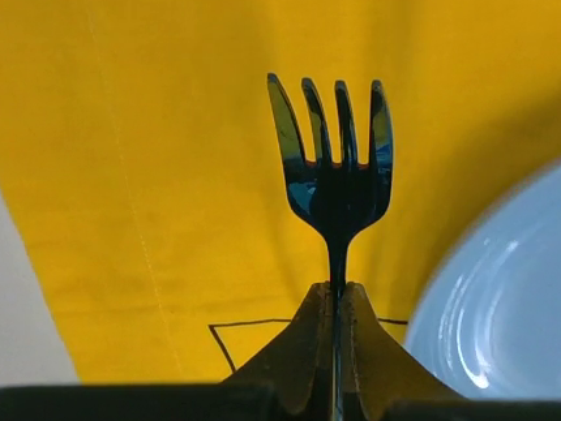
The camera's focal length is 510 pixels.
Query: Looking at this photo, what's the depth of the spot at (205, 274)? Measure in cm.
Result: 19.5 cm
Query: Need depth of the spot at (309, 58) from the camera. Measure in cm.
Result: 15.7 cm
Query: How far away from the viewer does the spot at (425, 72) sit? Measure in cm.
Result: 15.8 cm
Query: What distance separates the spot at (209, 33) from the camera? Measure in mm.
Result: 154 mm
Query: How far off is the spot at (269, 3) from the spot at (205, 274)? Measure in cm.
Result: 9.8 cm
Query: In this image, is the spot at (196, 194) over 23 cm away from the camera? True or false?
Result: false
